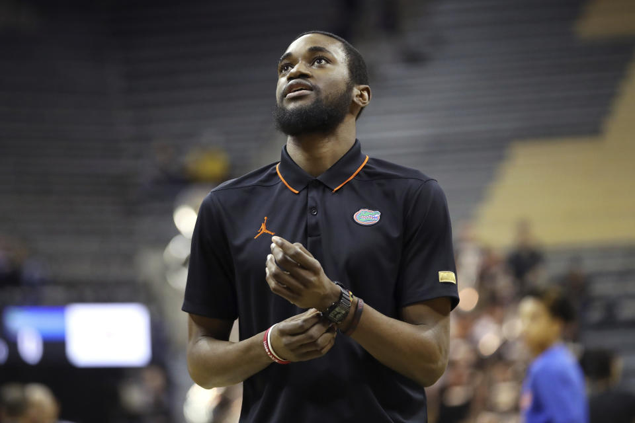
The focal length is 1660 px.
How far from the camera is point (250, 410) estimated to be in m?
4.51

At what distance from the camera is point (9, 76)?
3784 centimetres

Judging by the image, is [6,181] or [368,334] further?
[6,181]

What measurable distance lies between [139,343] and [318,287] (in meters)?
20.4

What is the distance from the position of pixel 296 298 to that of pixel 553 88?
2801 cm

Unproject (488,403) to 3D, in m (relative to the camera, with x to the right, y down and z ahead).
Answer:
(1.65, 1.85, 15.99)

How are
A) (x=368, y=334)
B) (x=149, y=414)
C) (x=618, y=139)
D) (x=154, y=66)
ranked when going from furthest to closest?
1. (x=154, y=66)
2. (x=618, y=139)
3. (x=149, y=414)
4. (x=368, y=334)

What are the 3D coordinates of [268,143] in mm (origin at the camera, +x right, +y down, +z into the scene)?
(-1009, -1408, 34469)

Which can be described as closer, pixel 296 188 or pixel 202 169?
pixel 296 188

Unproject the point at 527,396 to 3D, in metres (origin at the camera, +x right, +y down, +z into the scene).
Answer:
(1.22, 1.08, 9.65)

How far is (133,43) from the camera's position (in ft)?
133

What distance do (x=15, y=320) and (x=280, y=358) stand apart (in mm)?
19455

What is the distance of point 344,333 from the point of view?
13.4 ft

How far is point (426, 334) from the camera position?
4266 millimetres

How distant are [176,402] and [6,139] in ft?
44.4

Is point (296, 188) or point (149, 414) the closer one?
point (296, 188)

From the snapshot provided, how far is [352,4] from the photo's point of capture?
35.9 m

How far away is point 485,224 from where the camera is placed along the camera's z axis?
2825 cm

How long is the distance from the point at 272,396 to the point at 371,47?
31.0 metres

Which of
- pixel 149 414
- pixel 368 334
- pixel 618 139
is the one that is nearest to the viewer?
pixel 368 334

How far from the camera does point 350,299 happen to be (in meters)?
4.00

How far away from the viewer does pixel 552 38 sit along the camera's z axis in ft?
107

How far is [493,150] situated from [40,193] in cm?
970
